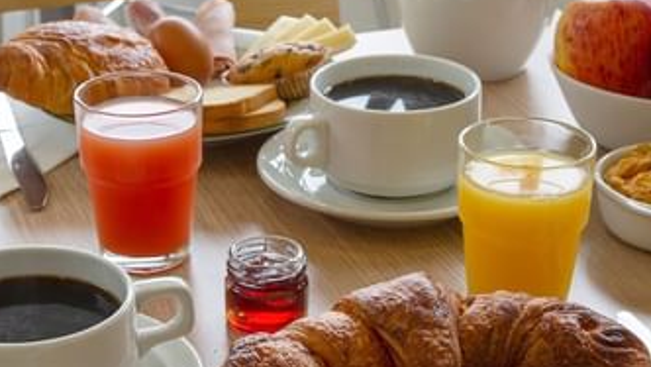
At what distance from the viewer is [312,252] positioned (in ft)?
3.59

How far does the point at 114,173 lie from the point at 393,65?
0.93 feet

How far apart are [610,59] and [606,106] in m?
0.05

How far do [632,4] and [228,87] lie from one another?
379 mm

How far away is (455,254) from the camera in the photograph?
1.09 meters

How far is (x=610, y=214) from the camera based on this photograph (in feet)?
3.64

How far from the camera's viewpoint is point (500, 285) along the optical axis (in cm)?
101

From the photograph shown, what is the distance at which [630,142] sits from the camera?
4.08 ft

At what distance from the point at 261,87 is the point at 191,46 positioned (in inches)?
3.5

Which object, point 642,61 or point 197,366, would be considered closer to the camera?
point 197,366

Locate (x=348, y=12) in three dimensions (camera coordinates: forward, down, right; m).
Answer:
(3.42, -0.42, 0.06)

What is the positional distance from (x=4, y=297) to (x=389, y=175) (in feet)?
1.26

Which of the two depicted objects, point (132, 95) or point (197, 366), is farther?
point (132, 95)

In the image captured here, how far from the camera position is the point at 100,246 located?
1094 millimetres

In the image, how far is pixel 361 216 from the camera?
1.11 metres

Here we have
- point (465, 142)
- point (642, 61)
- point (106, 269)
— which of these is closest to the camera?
point (106, 269)

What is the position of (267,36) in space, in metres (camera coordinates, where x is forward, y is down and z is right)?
(1.43, -0.15, -0.06)

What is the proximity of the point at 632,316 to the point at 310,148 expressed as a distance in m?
0.32

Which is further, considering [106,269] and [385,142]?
[385,142]

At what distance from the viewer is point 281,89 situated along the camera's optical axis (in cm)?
132

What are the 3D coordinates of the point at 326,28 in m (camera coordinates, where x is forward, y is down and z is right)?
(1.42, -0.16, 0.00)

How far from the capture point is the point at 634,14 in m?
1.24

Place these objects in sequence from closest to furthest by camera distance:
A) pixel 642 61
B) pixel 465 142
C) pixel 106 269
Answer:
pixel 106 269 < pixel 465 142 < pixel 642 61
